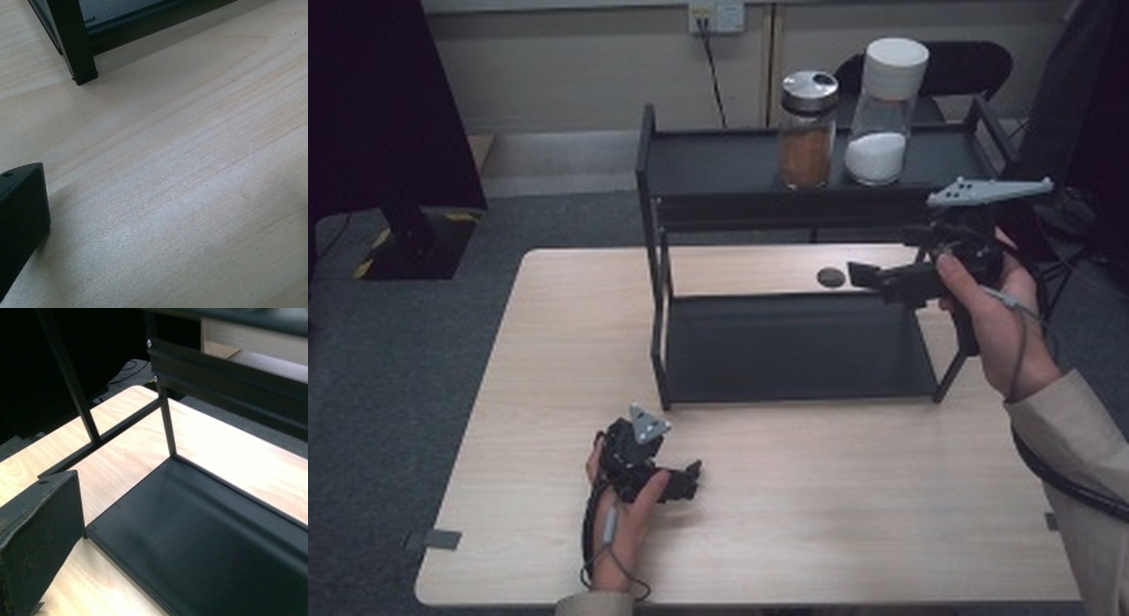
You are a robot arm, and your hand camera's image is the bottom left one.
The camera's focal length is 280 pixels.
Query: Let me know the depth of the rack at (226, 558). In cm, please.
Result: ~35.0 centimetres
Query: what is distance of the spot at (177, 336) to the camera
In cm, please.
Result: ~163.6 centimetres
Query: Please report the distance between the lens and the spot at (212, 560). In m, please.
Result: ~0.352 metres
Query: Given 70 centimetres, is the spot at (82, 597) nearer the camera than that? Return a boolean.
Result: True
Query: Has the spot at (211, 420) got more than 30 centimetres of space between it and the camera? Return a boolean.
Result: True
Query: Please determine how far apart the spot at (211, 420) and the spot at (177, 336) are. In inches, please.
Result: ~49.0 inches
